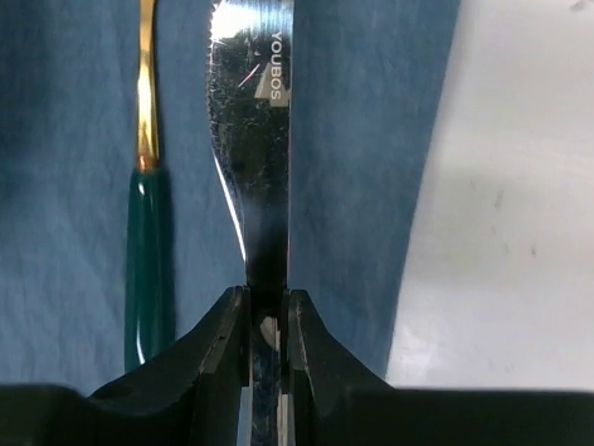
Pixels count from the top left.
Operator: How far is the spot at pixel (463, 205) from me, looking through this camera? Use metres. Leave out the unit.
Robot: 0.167
Operator: Of the spot at pixel (350, 386) and the spot at pixel (530, 3), which lies nearer to the camera?
Robot: spot at pixel (350, 386)
Operator: Let me know whether the spot at pixel (293, 222) is farther from the camera than 0.3 m. Reply YES or NO.
Robot: NO
Operator: please estimate depth for the spot at pixel (486, 381)
Use metres. Leave out the unit.
Robot: 0.185
Operator: Between the spot at pixel (433, 155) and the spot at pixel (463, 205), what's the distance? Use metres. Leave out the unit.
Robot: 0.020
Operator: What is the true 3D distance from the spot at pixel (293, 222) to the spot at pixel (50, 19)? Use metres. Leave out the unit.
Robot: 0.097
Operator: Report the depth value at the spot at pixel (433, 155). Use metres. Leave out the unit.
Robot: 0.162
Operator: Could you tell me how far apart the spot at pixel (530, 3) and the spot at pixel (350, 386) really are? Use metres. Leave out the unit.
Robot: 0.131
